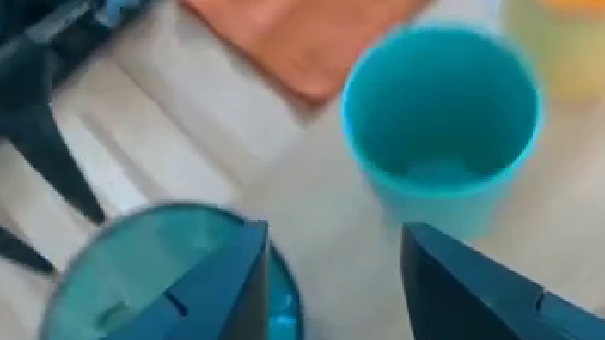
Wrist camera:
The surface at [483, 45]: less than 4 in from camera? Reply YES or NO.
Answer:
NO
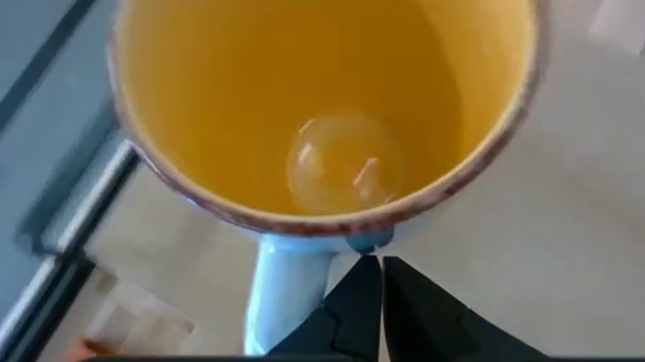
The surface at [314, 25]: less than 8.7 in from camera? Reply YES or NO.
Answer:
YES
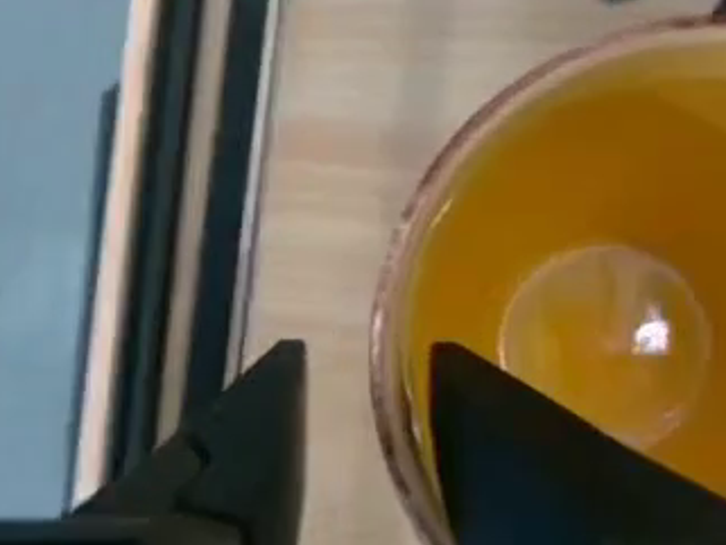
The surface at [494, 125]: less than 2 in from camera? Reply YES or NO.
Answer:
NO
